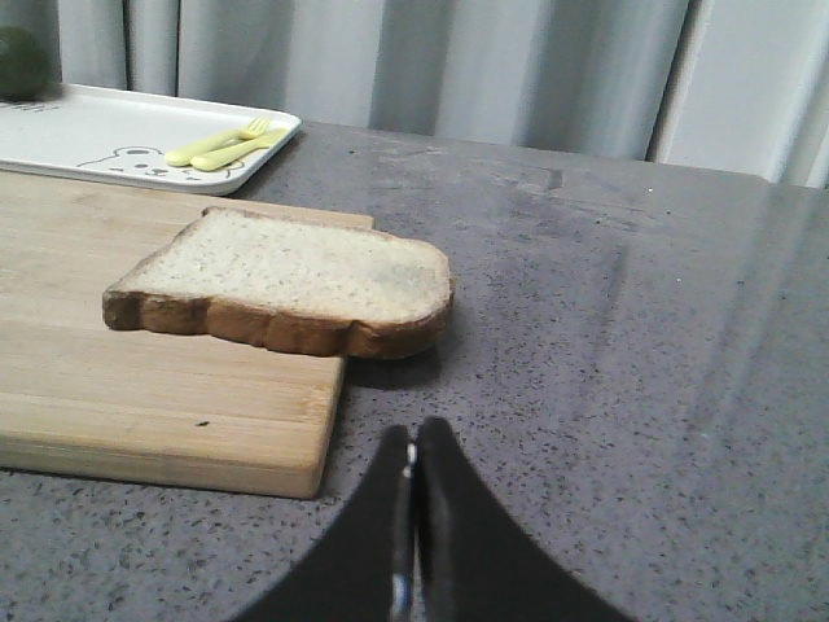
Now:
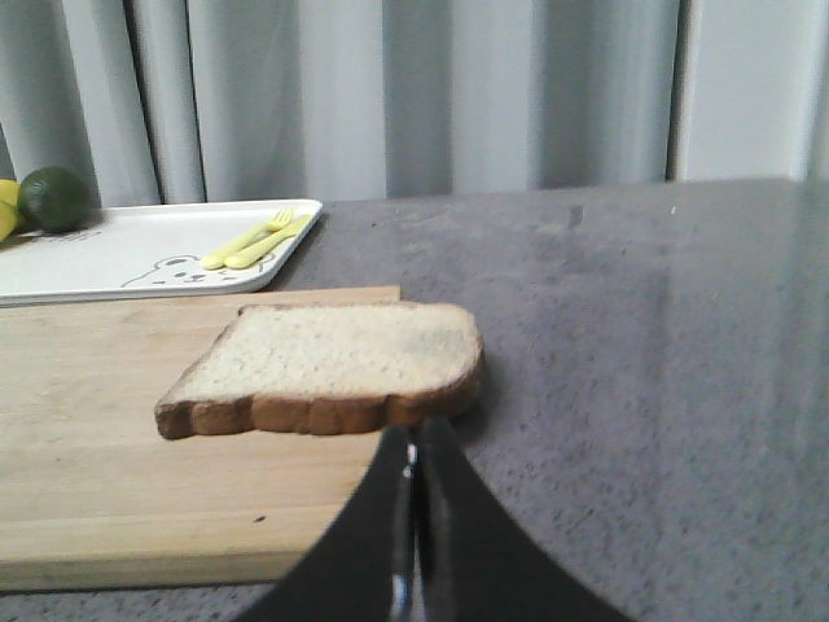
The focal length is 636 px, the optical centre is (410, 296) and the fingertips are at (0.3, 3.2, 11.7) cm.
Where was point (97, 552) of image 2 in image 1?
[24, 431]
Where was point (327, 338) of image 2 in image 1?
[295, 254]
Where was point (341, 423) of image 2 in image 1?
[300, 341]
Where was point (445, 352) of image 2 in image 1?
[415, 288]
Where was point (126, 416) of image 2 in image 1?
[69, 298]
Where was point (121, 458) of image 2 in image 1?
[59, 339]
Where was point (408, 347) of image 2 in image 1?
[378, 277]
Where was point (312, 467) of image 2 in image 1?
[264, 381]
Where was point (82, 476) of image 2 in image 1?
[15, 351]
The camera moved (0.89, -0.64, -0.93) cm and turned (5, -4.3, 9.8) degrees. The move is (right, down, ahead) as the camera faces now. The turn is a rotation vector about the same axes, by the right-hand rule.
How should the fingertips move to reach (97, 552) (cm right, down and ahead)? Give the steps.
Same point in image 1: (24, 431)
Lens distortion: small
With the camera's turn undone = (24, 431) rotated by (-5, 4.3, -9.8) degrees = (110, 543)
Disparity in x = 110 - 97 = 13 px
Pixels from centre = 110 - 410 = -300 px
Depth = (focal length * move right - pixels from centre * move ahead) / disparity = (636 * 0.89 - (-300) * (-0.93)) / 13 = (566.04 - 279) / 13 = 287.04 / 13 = 22.1 cm
Right of the camera ≈ -10.7 cm
Down from the camera ≈ 8.8 cm
Offset = (right, down, depth) - fingertips = (-10.7, 8.8, 22.1) - (0.3, 3.2, 11.7) = (-11.0, 5.6, 10.4) cm
Between the fingers? no
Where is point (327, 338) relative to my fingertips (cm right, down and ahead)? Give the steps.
Same point in image 1: (295, 254)
Lens distortion: small, but there's too little parallax to triangulate reliably
Depth ≈ 32.4 cm
Right of the camera = (x - centre x) * depth / focal length = (327 - 410) * 32.4 / 636 = -4.2 cm
Down from the camera = (y - centre y) * depth / focal length = (338 - 296) * 32.4 / 636 = 2.1 cm
Offset = (right, down, depth) - fingertips = (-4.2, 2.1, 32.4) - (0.3, 3.2, 11.7) = (-4.5, -1.1, 20.7) cm
Between the fingers? no
